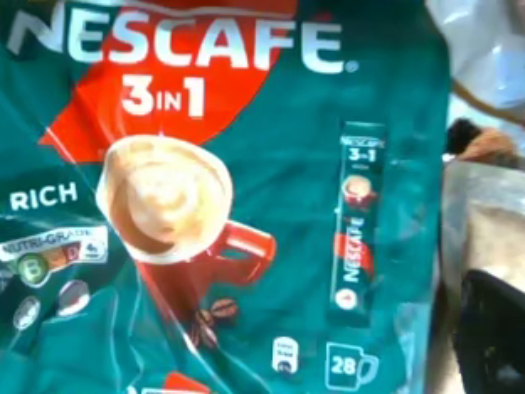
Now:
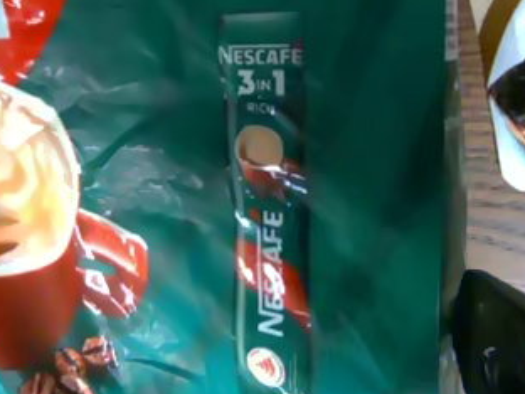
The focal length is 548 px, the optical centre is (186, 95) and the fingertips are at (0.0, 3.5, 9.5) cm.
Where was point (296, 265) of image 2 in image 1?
[368, 244]
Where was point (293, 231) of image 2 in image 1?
[368, 227]
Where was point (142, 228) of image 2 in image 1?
[271, 229]
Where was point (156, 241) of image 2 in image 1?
[280, 236]
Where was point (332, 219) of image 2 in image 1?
[389, 220]
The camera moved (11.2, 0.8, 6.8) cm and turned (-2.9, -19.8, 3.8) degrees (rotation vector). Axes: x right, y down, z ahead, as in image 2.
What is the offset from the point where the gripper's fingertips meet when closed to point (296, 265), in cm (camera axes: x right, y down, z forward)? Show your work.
Match in image 1: (368, 244)
Lens distortion: small
Without the rotation = (368, 244) rotated by (2.9, 19.8, -3.8) degrees = (624, 220)
Shift in x = 624 - 296 = 328 px
Pixels from centre = 624 - 186 = 438 px
Depth = (focal length × move right - pixels from centre × move ahead) / shift = (548 × 11.2 - 438 × 6.8) / 328 = (6137.6 - 2978.4) / 328 = 3159.2 / 328 = 9.6 cm
Right of the camera = (x - centre x) × depth / focal length = (296 - 186) × 9.6 / 548 = 1.9 cm
Down from the camera = (y - centre y) × depth / focal length = (265 - 95) × 9.6 / 548 = 3.0 cm
Offset = (right, down, depth) - fingertips = (1.9, 3.0, 9.6) - (0.0, 3.5, 9.5) = (1.9, -0.5, 0.1) cm
Would the fingertips close on that exact spot? yes
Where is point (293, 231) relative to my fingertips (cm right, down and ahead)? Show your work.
Match in image 1: (368, 227)
Lens distortion: small
Without the rotation = (368, 227) rotated by (2.9, 19.8, -3.8) degrees = (623, 200)
Shift in x = 623 - 293 = 330 px
Pixels from centre = 623 - 186 = 437 px
Depth = (focal length × move right - pixels from centre × move ahead) / shift = (548 × 11.2 - 437 × 6.8) / 330 = (6137.6 - 2971.6) / 330 = 3166 / 330 = 9.6 cm
Right of the camera = (x - centre x) × depth / focal length = (293 - 186) × 9.6 / 548 = 1.9 cm
Down from the camera = (y - centre y) × depth / focal length = (231 - 95) × 9.6 / 548 = 2.4 cm
Offset = (right, down, depth) - fingertips = (1.9, 2.4, 9.6) - (0.0, 3.5, 9.5) = (1.9, -1.1, 0.1) cm
Would the fingertips close on that exact spot? maybe
